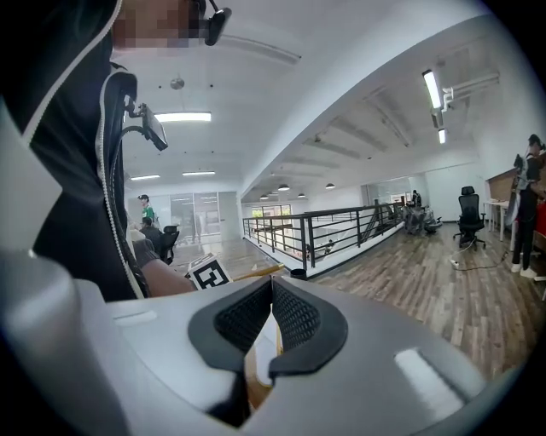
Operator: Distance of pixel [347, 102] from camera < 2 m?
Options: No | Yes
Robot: Yes
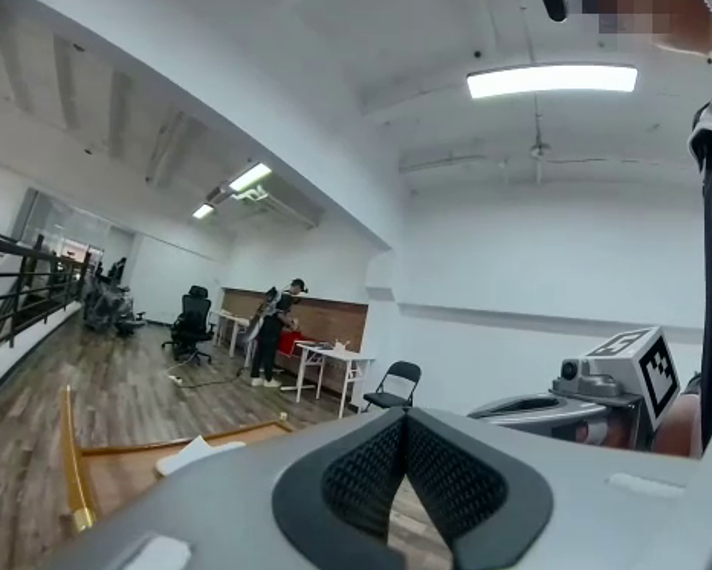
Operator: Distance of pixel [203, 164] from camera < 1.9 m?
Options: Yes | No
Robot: No
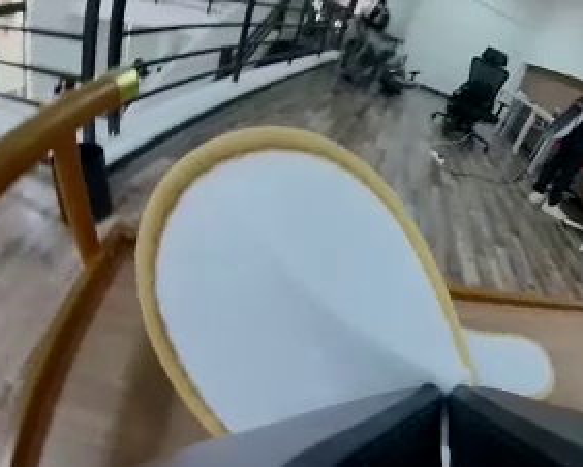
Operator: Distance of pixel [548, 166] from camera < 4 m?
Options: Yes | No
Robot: Yes
